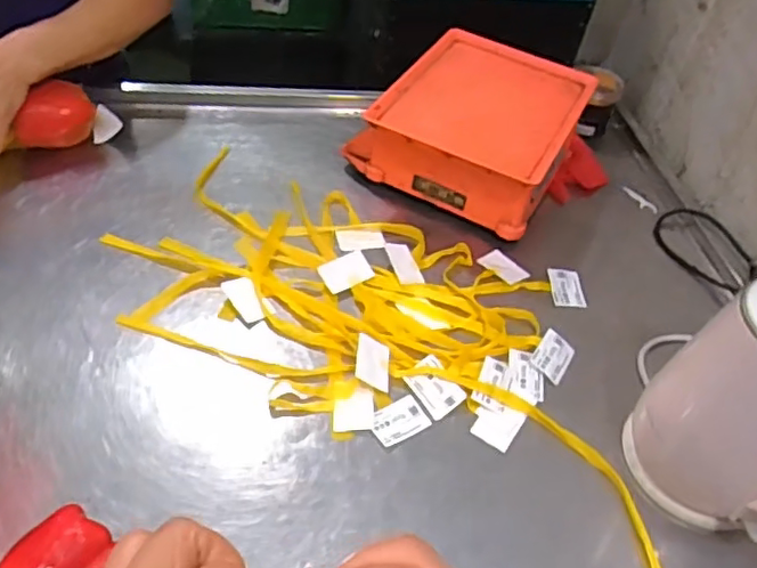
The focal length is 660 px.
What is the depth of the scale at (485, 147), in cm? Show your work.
Endpoints: (376, 98), (555, 178)
True size ≈ 27.6 cm
Size in the image = √((555 - 376)² + (178 - 98)²) = 196 px
Distance = focal length · true size / size in the image = 660 · 27.6 / 196 = 92.9 cm
